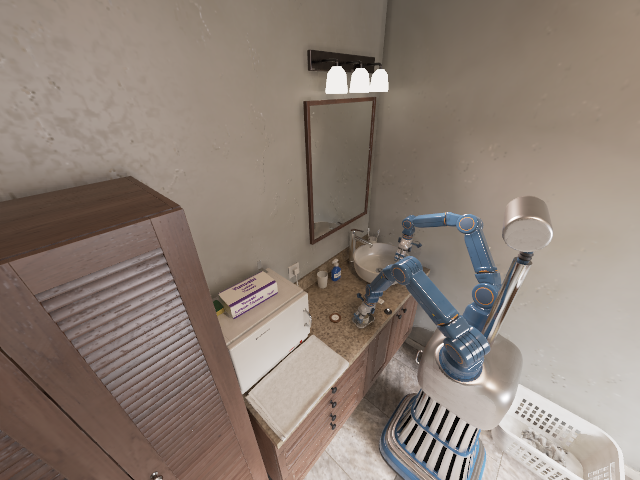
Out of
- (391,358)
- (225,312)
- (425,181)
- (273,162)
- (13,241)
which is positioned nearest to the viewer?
(13,241)

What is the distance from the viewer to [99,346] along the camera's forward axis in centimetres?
54.8

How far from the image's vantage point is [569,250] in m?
1.308

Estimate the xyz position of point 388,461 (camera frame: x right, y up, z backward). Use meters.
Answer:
(0.414, -1.340, -1.543)

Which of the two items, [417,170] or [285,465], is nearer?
[285,465]

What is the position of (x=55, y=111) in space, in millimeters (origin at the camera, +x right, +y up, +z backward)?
(-679, 330, -655)

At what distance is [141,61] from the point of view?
746mm

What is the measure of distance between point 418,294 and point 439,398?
0.523 m

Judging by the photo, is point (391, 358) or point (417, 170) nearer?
point (417, 170)

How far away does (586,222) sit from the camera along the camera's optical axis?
1.224 metres

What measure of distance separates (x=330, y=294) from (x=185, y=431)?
1031mm

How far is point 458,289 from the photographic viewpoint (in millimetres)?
1808

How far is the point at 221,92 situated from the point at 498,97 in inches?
51.11

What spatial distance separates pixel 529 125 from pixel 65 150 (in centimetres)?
180.6

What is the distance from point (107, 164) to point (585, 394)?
260.6 cm

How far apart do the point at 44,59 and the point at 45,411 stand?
0.794m

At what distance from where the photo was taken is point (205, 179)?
99.9 centimetres

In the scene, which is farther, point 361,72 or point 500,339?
point 361,72

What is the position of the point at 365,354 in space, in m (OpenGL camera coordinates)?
(0.269, -0.677, -1.508)

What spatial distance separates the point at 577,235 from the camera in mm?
1264

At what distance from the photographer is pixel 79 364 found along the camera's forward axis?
529 mm

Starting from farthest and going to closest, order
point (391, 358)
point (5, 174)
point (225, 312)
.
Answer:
point (391, 358) > point (225, 312) > point (5, 174)

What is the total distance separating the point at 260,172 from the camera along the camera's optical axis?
1.176m
